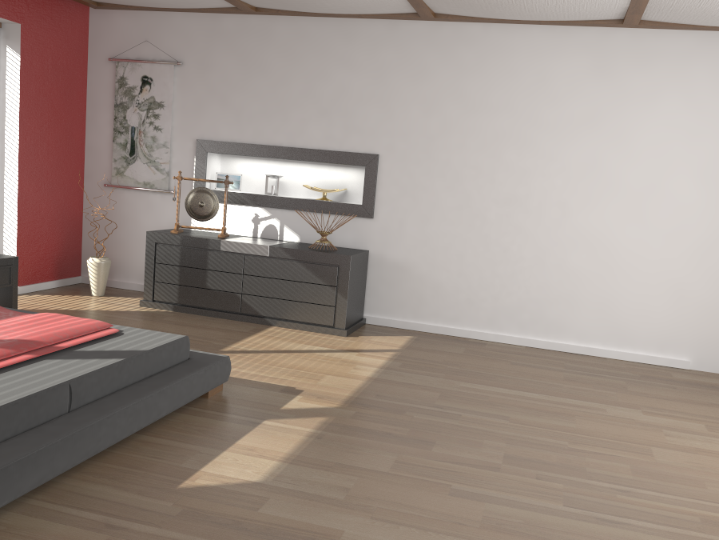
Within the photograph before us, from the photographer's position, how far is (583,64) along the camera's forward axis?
203 inches

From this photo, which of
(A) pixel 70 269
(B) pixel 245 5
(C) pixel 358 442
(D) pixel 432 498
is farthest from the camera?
(A) pixel 70 269

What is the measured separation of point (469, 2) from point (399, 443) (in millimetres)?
2819

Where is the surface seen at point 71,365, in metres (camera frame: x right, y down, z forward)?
(-1.20, 0.40, 2.97)

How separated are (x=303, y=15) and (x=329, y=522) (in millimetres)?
4142

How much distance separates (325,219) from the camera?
5.83 metres

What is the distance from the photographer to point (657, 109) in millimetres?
5048

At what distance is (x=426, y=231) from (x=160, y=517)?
3609 mm

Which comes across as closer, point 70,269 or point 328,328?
point 328,328

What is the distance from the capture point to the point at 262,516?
2456 millimetres

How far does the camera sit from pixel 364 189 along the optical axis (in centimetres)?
569

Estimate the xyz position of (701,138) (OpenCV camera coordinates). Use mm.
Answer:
(2433, -937, 4984)

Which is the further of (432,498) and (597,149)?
(597,149)

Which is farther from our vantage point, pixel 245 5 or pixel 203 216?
pixel 203 216

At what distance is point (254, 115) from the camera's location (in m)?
5.90

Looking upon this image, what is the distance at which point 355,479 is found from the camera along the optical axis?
281 cm

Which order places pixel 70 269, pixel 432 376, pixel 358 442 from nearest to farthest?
pixel 358 442
pixel 432 376
pixel 70 269

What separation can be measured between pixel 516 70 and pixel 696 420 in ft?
9.17

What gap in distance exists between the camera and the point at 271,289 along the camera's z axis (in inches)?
213

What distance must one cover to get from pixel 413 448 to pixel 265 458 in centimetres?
68

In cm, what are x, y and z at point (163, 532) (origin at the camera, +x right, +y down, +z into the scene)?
(-63, 85, 230)

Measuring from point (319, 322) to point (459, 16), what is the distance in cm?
245

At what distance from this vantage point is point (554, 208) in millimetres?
5311
